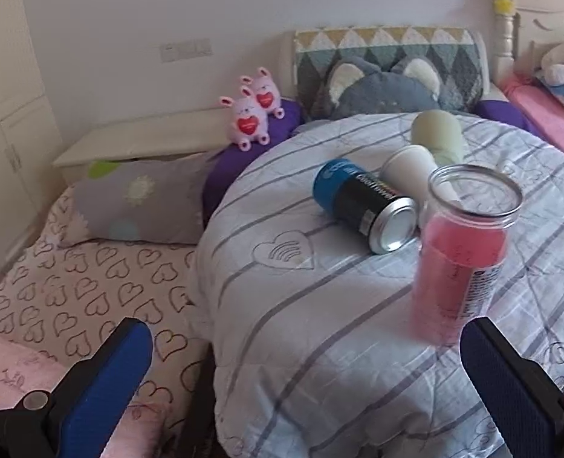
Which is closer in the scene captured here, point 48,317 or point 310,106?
point 48,317

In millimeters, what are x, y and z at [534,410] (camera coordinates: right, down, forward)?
(55, 42, 62)

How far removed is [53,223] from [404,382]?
150.4 cm

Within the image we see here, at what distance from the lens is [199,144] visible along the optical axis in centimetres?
129.3

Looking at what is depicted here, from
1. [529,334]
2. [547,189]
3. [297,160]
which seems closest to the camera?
[529,334]

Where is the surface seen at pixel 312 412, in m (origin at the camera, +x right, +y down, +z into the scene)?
(0.025, 0.168, 0.309)

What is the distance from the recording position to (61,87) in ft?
5.365

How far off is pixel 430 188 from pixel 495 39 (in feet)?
4.315

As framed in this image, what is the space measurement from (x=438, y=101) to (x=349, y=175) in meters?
0.853

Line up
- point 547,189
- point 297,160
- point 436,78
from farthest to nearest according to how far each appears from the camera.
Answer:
point 436,78 → point 297,160 → point 547,189

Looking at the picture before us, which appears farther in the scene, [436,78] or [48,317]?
[436,78]

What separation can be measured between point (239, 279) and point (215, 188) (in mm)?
508

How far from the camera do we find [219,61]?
4.686 feet

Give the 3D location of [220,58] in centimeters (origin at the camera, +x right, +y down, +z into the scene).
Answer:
(-26.3, -70.2, 141.7)

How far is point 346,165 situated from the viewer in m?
0.398

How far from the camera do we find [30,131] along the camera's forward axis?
158.9 cm

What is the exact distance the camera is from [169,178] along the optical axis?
3.779ft

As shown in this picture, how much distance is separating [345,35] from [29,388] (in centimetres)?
135.4

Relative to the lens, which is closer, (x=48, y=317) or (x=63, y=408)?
(x=63, y=408)

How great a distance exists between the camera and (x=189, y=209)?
1.095 m

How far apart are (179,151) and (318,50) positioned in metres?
0.609

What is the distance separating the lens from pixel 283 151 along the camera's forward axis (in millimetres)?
584

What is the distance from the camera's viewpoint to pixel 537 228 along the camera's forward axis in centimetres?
35.0
